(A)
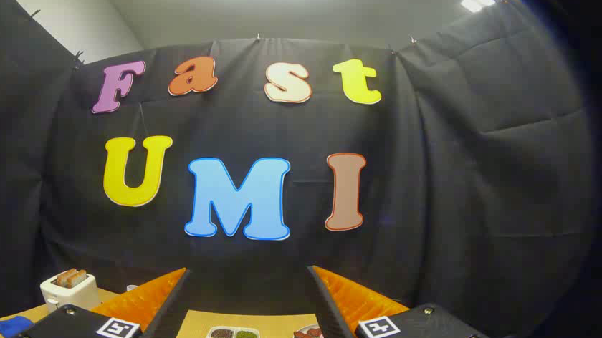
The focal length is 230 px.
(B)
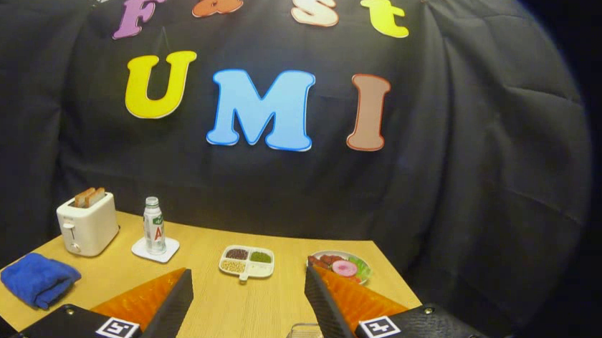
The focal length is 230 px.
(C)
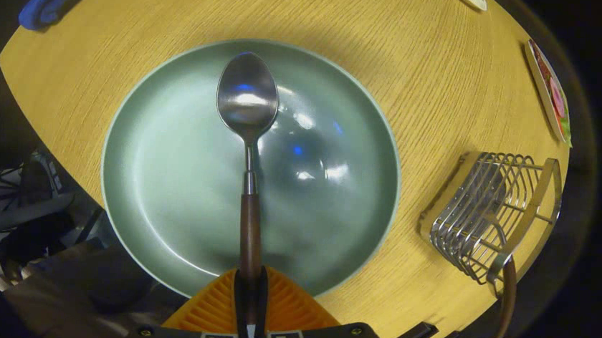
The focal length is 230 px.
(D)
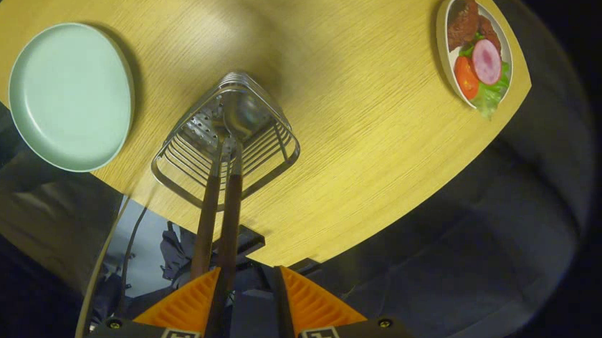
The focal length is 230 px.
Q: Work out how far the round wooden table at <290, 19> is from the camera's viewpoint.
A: 0.184 m
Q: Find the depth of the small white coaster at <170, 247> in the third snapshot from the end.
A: 0.569 m
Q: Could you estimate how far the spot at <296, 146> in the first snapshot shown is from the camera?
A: 0.669 m
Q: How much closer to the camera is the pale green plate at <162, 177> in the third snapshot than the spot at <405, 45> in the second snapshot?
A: 0.500 m
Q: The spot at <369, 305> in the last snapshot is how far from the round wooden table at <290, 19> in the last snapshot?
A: 0.826 m
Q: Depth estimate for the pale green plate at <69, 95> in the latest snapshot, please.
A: 0.162 m
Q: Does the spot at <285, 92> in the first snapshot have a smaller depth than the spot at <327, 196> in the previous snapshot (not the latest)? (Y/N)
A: N
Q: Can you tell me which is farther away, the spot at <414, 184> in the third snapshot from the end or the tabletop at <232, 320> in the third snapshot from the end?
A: the spot at <414, 184> in the third snapshot from the end
